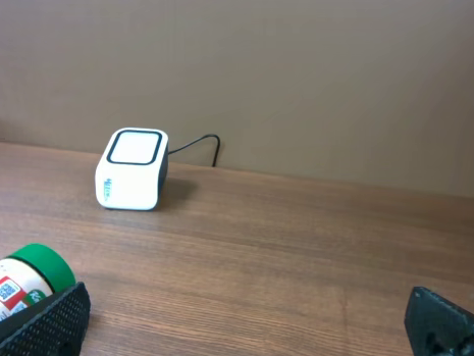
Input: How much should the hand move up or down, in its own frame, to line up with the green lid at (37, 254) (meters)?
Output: Shift 0.107 m down.
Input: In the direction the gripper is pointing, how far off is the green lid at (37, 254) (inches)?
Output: Something like 6.3 in.
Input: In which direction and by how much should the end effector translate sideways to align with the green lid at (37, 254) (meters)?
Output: Should be 0.185 m left.
